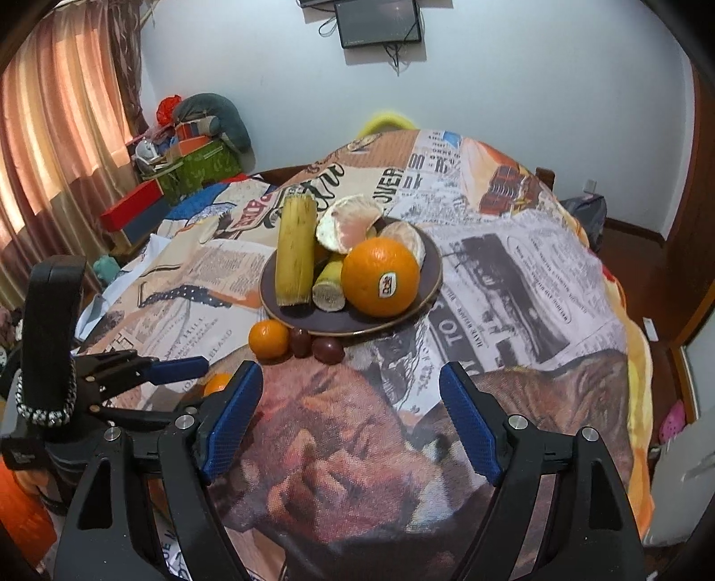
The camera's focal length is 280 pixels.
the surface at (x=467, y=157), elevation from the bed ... 0.7 in
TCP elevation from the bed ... 2.7 in
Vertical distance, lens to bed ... 7.2 in
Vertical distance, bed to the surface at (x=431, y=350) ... 0.0 in
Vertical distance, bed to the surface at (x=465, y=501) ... 0.0 in
